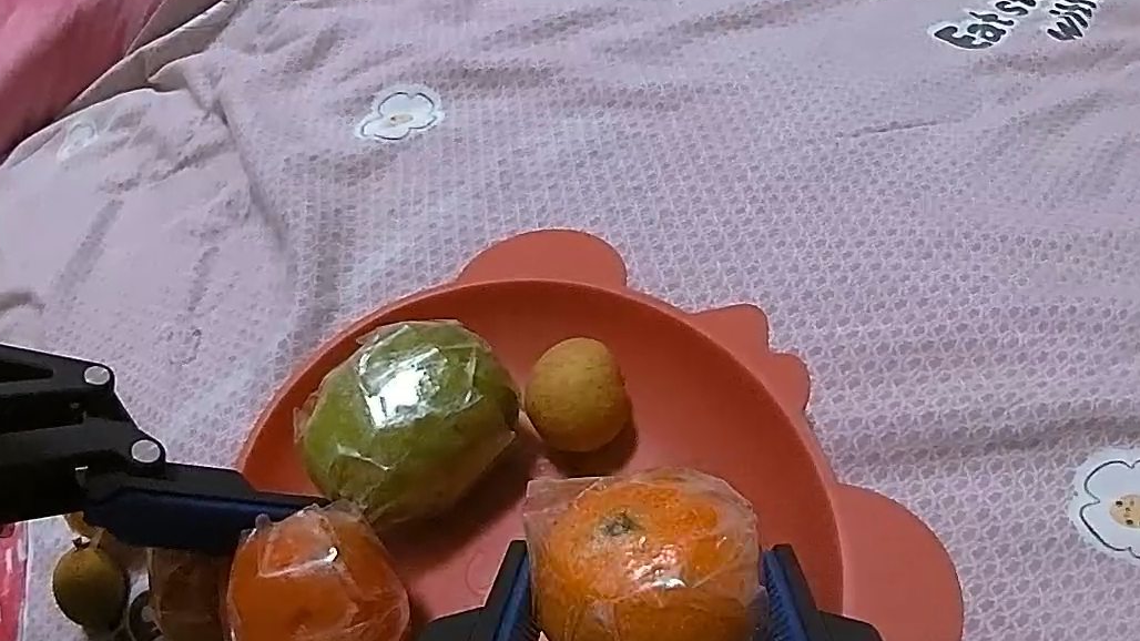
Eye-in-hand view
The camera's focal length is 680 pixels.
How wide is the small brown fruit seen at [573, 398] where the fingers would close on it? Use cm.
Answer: roughly 2.4cm
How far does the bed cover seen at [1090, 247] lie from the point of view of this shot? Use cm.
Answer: roughly 17.7cm
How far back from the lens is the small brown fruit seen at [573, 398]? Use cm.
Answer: roughly 15.7cm
